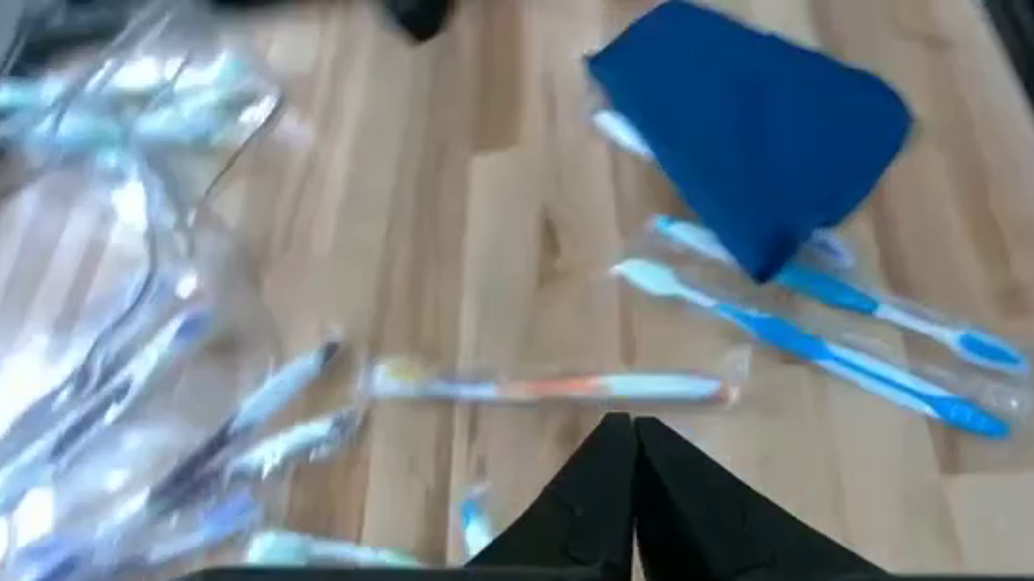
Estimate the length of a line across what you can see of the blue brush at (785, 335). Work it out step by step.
Physical size ≈ 19.5 cm
Opposite edges: (620, 262), (1008, 434)
Size in the image = √((1008 − 620)² + (434 − 262)²) = 424 px
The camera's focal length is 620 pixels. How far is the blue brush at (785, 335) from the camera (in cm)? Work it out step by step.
Distance from the camera = focal length × physical size ÷ size in the image = 620 × 19.5 ÷ 424 = 28.5 cm
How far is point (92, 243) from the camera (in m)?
0.430
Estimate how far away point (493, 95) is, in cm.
41.6
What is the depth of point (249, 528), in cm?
31.0
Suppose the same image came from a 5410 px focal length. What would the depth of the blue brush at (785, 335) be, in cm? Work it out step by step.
Distance from the camera = focal length × physical size ÷ size in the image = 5410 × 19.5 ÷ 424 = 248.8 cm
